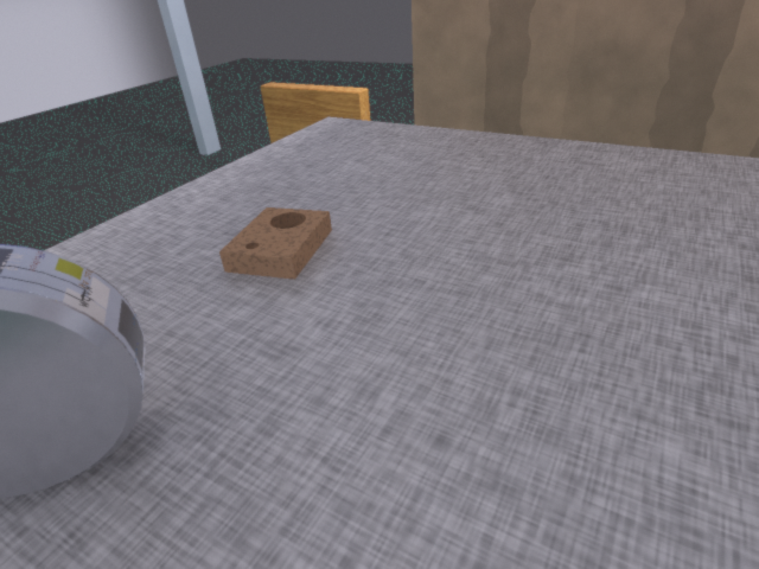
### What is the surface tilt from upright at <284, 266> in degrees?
0 degrees

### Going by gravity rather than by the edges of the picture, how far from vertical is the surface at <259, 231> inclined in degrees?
90 degrees

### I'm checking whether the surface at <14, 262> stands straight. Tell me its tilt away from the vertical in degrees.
64 degrees

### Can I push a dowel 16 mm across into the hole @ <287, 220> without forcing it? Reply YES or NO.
YES

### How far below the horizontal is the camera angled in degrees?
34 degrees

